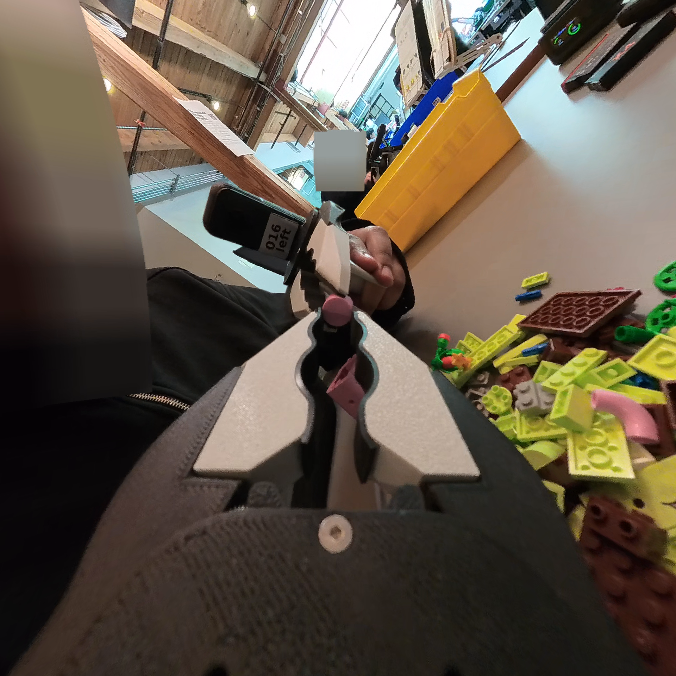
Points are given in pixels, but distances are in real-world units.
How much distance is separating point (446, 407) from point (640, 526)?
0.222 feet

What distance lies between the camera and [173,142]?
3.986 m

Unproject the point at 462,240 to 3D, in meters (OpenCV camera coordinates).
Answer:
(0.149, -0.117, 0.340)

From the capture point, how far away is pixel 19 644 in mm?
150

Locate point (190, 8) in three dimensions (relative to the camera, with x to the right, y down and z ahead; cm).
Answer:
(-166.7, -373.1, 320.9)

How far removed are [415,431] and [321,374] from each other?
366 millimetres

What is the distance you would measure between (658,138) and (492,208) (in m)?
0.142

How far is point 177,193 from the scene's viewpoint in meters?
4.118

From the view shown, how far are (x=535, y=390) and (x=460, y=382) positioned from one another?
57 millimetres

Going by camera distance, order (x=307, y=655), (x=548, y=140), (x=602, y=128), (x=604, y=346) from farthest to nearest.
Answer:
1. (x=548, y=140)
2. (x=602, y=128)
3. (x=604, y=346)
4. (x=307, y=655)

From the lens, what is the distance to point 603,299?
0.140 metres

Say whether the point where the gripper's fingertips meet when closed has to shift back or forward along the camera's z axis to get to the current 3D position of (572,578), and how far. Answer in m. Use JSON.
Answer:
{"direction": "back", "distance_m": 0.105}

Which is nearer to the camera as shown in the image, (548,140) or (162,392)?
(162,392)

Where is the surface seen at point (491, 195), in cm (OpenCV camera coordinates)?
(18.9, -17.6, 34.9)

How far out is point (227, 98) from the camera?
15.737ft

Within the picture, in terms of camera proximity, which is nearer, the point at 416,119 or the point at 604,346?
the point at 604,346

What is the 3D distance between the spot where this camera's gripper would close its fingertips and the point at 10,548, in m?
0.238

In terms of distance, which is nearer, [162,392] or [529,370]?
[529,370]

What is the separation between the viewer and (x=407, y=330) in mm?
319

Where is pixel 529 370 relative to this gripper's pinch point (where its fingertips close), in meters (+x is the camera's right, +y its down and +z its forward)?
(0.106, 0.032, 0.004)

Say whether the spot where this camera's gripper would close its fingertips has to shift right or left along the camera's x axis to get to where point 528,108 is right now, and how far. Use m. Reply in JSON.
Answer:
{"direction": "right", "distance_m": 0.286}

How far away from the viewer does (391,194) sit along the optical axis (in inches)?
17.02

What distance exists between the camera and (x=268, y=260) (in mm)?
1293

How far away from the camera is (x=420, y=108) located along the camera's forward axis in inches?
66.27

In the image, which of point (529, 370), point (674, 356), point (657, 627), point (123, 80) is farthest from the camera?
point (123, 80)

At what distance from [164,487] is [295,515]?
3.0 centimetres

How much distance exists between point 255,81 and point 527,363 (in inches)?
266.59
